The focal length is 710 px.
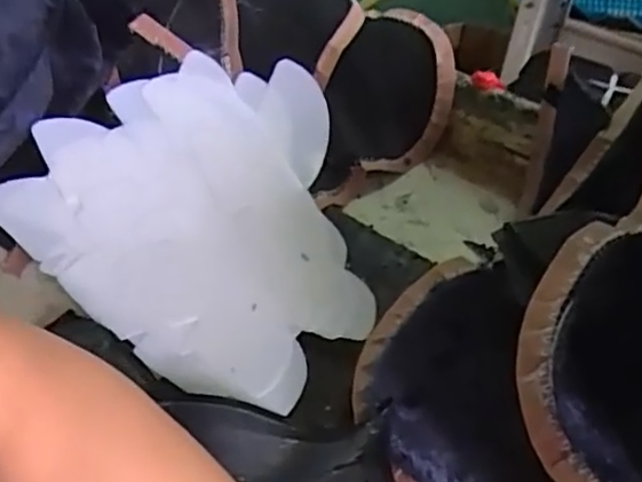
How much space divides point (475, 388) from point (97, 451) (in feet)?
0.77

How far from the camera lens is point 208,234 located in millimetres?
539

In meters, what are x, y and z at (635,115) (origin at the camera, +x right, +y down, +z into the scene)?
(0.256, -0.103, 0.579)

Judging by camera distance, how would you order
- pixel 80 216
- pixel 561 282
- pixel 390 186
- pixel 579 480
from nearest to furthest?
1. pixel 579 480
2. pixel 561 282
3. pixel 80 216
4. pixel 390 186

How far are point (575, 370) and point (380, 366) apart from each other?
0.484ft

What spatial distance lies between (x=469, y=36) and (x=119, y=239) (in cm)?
186.2

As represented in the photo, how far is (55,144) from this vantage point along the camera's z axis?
556 mm

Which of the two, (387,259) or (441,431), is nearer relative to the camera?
(441,431)

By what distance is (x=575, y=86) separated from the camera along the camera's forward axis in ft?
1.93

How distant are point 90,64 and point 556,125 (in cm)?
39.7

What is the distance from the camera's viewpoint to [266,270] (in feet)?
1.70

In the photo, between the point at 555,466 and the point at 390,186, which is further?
the point at 390,186

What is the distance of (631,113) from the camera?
23.04 inches

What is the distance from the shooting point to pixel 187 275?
0.51 metres

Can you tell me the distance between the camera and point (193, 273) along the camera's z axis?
0.52 meters

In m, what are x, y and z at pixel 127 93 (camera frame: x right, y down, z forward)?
(-0.161, -0.123, 0.588)

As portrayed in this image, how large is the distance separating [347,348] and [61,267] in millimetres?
210

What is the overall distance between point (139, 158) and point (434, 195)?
269 millimetres

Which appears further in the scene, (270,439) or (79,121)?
(79,121)

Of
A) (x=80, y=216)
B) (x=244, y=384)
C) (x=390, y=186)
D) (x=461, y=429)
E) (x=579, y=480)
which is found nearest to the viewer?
(x=579, y=480)

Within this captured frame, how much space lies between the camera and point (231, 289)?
506 millimetres

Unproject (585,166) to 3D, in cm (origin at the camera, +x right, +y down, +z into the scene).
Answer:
(21.5, -6.1, 57.9)

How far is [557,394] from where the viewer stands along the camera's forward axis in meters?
0.32
